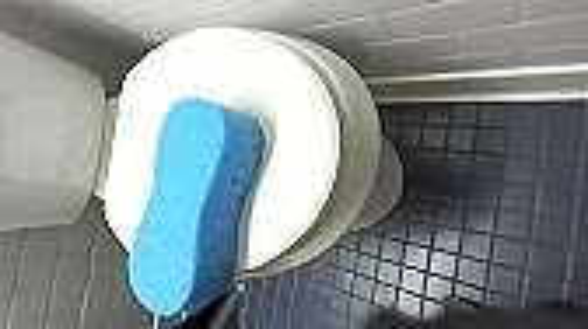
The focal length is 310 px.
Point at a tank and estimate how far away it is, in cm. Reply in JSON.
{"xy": [47, 131], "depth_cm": 54.2}
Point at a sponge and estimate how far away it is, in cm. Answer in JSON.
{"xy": [197, 204], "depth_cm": 30.8}
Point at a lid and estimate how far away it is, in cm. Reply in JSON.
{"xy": [288, 113], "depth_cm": 33.8}
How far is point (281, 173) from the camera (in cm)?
33.0
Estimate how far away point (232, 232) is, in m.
0.340
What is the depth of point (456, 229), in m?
0.613
